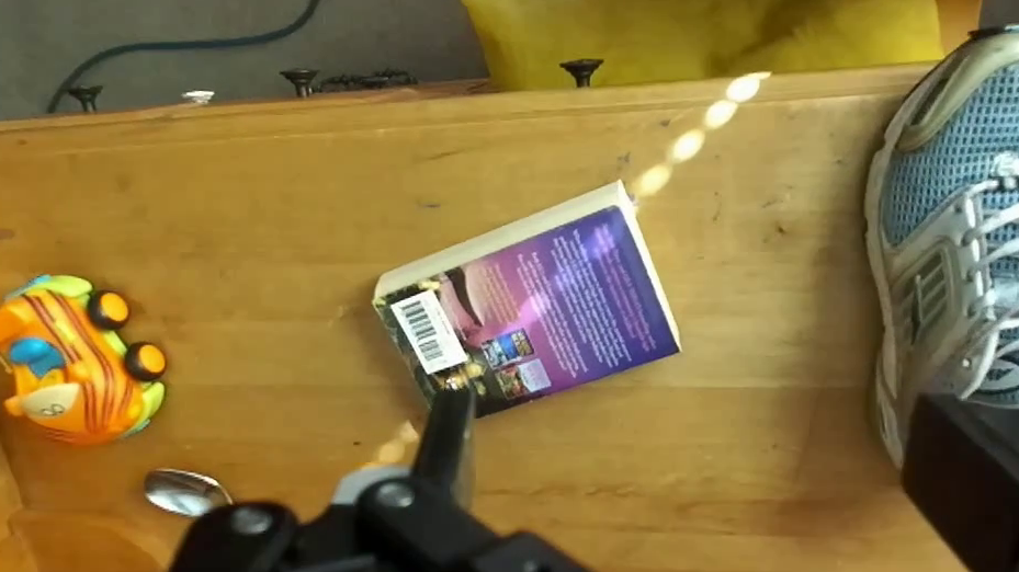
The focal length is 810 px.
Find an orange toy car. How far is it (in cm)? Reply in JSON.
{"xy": [74, 359], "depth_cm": 53.9}
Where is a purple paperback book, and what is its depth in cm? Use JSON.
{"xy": [541, 299], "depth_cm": 49.3}
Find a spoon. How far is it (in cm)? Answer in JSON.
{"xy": [188, 492], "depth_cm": 60.7}
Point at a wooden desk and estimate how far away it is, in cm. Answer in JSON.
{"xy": [760, 484], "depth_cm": 55.0}
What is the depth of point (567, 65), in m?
0.557
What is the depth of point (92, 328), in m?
0.553
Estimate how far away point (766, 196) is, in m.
0.483
